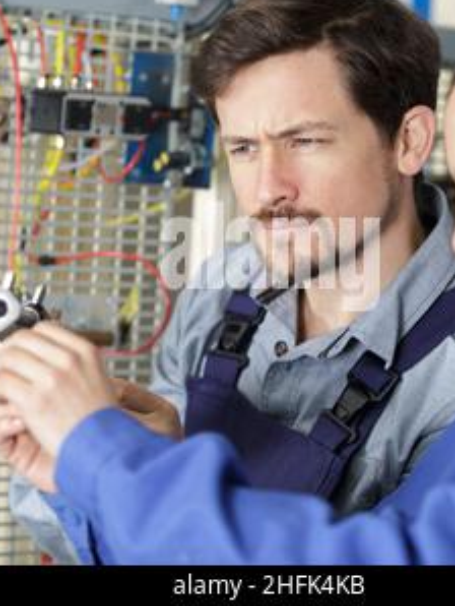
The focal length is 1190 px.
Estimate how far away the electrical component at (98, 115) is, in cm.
192.4
